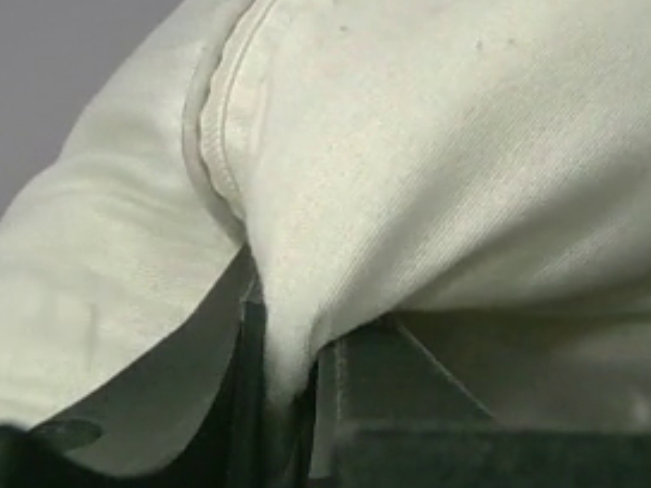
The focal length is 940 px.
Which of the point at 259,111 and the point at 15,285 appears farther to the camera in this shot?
the point at 15,285

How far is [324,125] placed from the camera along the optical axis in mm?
124

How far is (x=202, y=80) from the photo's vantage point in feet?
0.50

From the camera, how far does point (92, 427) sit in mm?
78

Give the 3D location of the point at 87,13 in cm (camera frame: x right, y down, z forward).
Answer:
(-15.1, -14.7, 58.8)

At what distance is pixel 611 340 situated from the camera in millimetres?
139

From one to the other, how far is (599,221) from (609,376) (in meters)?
0.03

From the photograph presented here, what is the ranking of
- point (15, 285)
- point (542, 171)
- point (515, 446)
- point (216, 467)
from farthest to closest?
point (15, 285)
point (542, 171)
point (216, 467)
point (515, 446)

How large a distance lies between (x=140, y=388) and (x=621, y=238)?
0.07 meters

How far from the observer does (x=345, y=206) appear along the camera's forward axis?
4.42 inches

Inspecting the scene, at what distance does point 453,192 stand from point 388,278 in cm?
1.3

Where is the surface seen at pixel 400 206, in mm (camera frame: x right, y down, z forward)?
(9, -5, 111)

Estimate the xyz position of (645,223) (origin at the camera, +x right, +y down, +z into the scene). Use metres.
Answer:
(0.042, -0.003, 0.123)

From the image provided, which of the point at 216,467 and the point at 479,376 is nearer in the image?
the point at 216,467

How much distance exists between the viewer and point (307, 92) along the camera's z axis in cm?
13.1

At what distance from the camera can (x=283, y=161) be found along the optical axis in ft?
0.41

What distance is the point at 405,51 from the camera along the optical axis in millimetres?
126

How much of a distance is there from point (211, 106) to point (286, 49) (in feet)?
0.05

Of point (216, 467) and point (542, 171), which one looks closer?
point (216, 467)

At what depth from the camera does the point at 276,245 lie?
0.379 ft

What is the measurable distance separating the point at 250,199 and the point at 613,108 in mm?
50

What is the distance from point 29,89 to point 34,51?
2.6cm

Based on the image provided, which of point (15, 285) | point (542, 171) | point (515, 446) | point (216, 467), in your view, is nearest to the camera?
point (515, 446)
